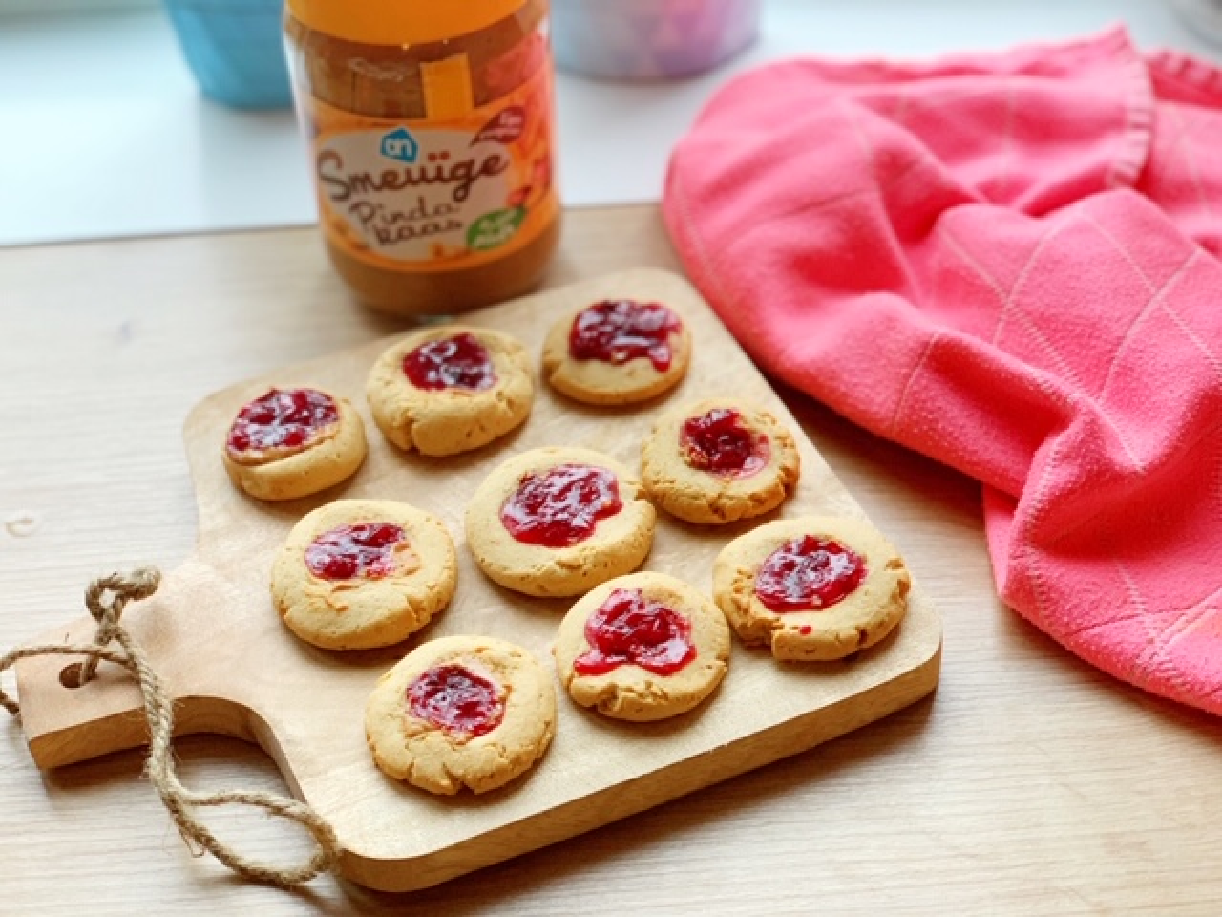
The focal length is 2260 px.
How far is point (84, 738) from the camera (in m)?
0.63
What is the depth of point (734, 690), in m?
0.62
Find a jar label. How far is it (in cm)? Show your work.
Location: (436, 180)
Edge pixels: (319, 195), (550, 167)
Apparent size = √((550 - 319)² + (195 - 167)²) = 233 px
True size ≈ 7.3 cm
Distance from the camera = focal length × true size / apparent size = 2260 × 7.3 / 233 = 70.8 cm
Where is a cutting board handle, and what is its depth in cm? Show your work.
Location: (113, 675)
Edge pixels: (25, 736), (224, 589)
Apparent size = √((224 - 25)² + (736 - 589)²) = 247 px
True size ≈ 6.9 cm
Distance from the camera = focal length × true size / apparent size = 2260 × 6.9 / 247 = 63.1 cm
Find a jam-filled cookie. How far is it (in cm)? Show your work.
Location: (461, 715)
Edge pixels: (365, 734), (554, 696)
Apparent size = √((554 - 365)² + (734 - 696)²) = 193 px
True size ≈ 5.2 cm
Distance from the camera = focal length × true size / apparent size = 2260 × 5.2 / 193 = 60.9 cm
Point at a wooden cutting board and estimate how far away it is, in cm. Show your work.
Location: (331, 690)
Edge pixels: (18, 675), (919, 591)
Apparent size = √((919 - 18)² + (675 - 591)²) = 905 px
True size ≈ 25.2 cm
Distance from the camera = focal length × true size / apparent size = 2260 × 25.2 / 905 = 62.9 cm
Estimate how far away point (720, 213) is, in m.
0.76
